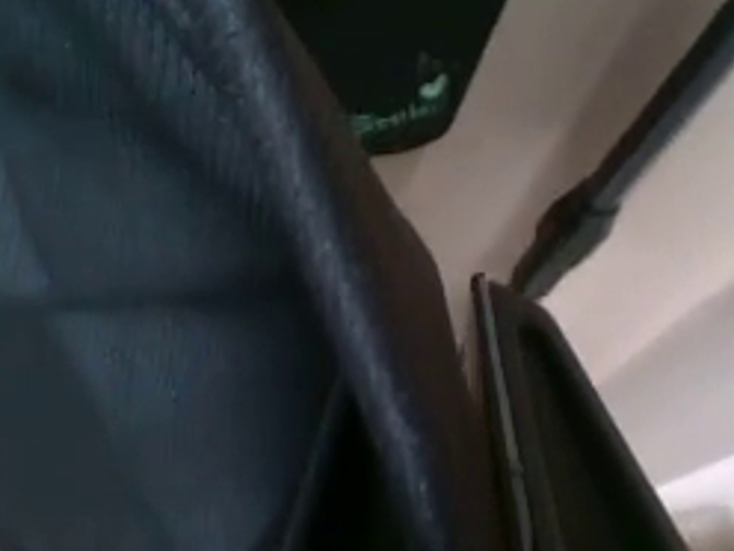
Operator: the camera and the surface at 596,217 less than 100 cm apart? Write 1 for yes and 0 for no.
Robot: 1
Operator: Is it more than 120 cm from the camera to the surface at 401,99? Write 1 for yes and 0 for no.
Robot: 0
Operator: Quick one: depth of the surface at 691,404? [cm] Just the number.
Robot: 88.2
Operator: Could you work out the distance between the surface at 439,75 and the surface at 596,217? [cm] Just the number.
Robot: 26.8
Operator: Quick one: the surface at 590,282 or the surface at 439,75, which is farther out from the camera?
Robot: surface at 590,282
